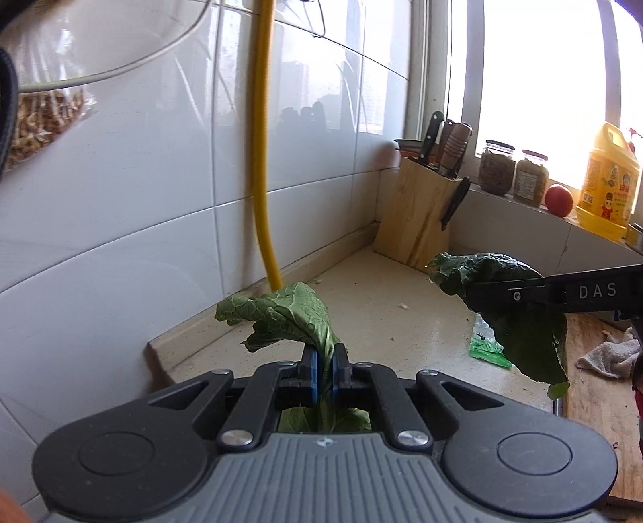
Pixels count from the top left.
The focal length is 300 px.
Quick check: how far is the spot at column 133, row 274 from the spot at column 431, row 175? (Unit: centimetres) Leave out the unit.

49.8

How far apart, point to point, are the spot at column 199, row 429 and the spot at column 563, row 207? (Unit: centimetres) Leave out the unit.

68.7

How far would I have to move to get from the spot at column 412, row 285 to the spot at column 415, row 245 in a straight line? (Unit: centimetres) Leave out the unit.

9.5

